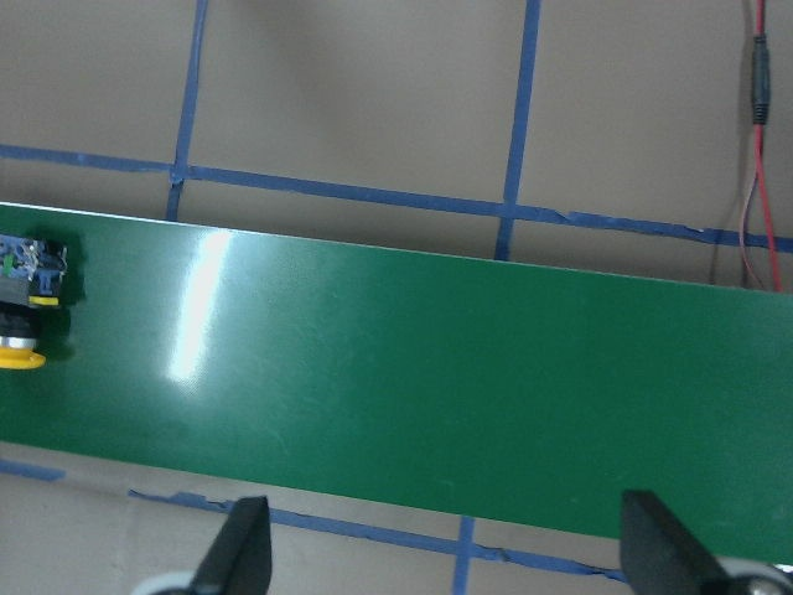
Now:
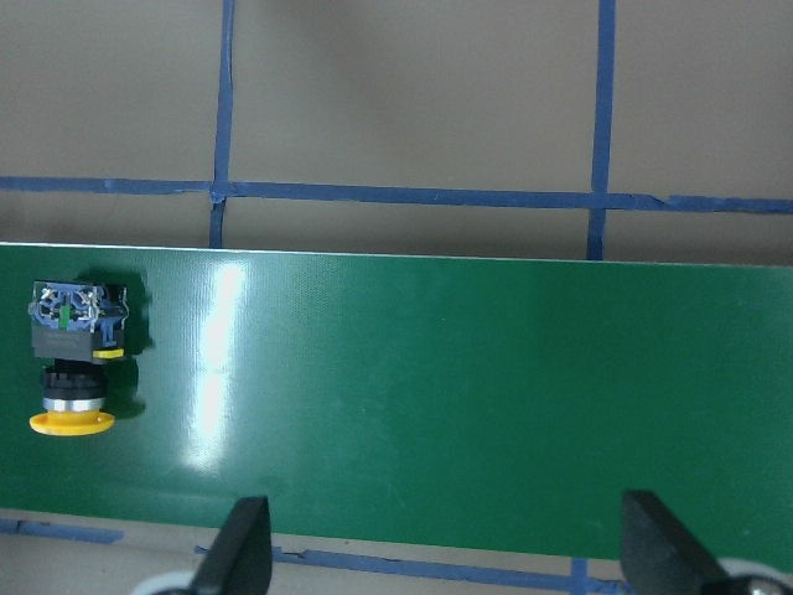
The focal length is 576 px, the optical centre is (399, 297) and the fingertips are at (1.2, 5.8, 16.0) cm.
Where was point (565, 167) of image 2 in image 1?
[481, 179]
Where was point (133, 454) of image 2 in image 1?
[60, 392]
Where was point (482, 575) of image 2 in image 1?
[381, 535]
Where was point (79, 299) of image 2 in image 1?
[22, 250]
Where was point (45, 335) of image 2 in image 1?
out of view
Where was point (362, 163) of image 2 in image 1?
[306, 159]
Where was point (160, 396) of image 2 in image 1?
[90, 344]
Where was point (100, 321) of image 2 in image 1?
[39, 272]
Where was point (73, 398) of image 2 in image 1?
[9, 335]
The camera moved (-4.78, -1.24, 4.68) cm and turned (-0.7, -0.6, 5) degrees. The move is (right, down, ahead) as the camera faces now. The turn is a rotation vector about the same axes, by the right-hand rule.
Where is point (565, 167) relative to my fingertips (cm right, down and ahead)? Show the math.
Same point in image 1: (481, 179)
Lens distortion: small
Without the rotation = (481, 179) rotated by (0.7, 0.6, -5) degrees = (476, 164)
Shift in x = 476 - 565 = -89 px
Pixels from centre = 476 - 399 = 77 px
Depth = (focal length * move right - pixels from centre * move ahead) / shift = (576 * (-4.78) - 77 * 4.68) / (-89) = (-2753.28 - 360.36) / (-89) = -3113.64 / (-89) = 35.0 cm
Right of the camera = (x - centre x) * depth / focal length = (565 - 399) * 35.0 / 576 = 10.1 cm
Down from the camera = (y - centre y) * depth / focal length = (167 - 297) * 35.0 / 576 = -7.9 cm
Offset = (right, down, depth) - fingertips = (10.1, -7.9, 35.0) - (1.2, 5.8, 16.0) = (8.9, -13.7, 19.0) cm
Would closing now pinch that exact spot? no
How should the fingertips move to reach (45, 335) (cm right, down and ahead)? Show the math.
Same point in image 1: out of view, so can't triangulate
Estimated depth: about 30.3 cm
Right of the camera = (x - centre x) * depth / focal length = (45 - 399) * 30.3 / 576 = -18.6 cm
Down from the camera = (y - centre y) * depth / focal length = (335 - 297) * 30.3 / 576 = 2.0 cm
Offset = (right, down, depth) - fingertips = (-18.6, 2.0, 30.3) - (1.2, 5.8, 16.0) = (-19.8, -3.8, 14.3) cm
Would closing now pinch that exact spot? no
